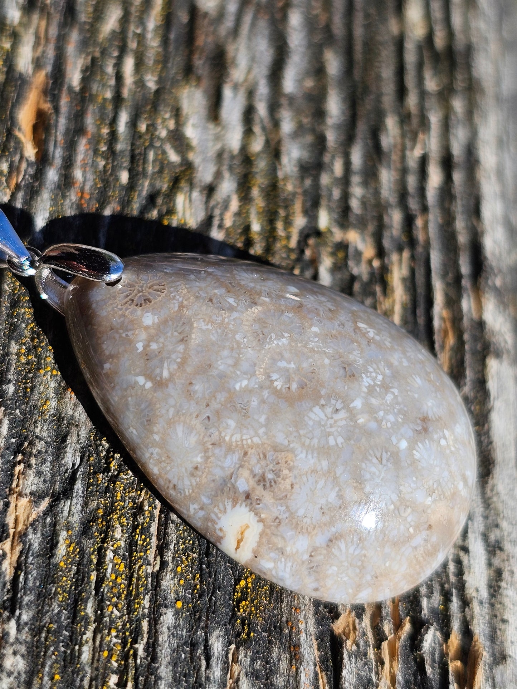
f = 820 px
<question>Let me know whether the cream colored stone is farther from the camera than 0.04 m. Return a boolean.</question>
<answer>true</answer>
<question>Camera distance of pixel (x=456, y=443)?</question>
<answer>Approximately 0.069 m.</answer>
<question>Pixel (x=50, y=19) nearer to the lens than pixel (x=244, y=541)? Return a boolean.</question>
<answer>false</answer>
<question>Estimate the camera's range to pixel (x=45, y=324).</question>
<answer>Maybe 0.073 m.</answer>
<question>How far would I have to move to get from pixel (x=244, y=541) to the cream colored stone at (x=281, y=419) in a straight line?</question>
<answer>0.010 m or so.</answer>
